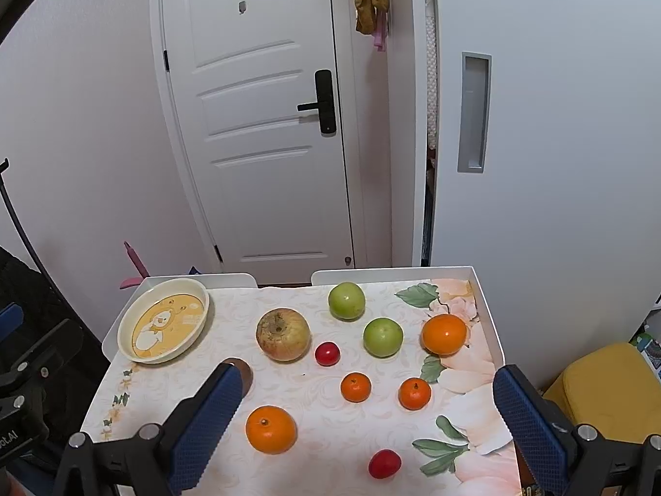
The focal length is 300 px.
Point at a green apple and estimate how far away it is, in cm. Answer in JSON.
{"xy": [382, 338], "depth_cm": 37.2}
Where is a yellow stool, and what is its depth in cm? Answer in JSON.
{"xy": [603, 400], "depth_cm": 57.0}
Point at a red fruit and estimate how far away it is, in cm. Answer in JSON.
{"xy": [387, 461], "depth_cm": 26.2}
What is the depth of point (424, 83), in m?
0.35
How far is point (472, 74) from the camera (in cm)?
33.6
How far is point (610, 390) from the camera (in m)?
0.59
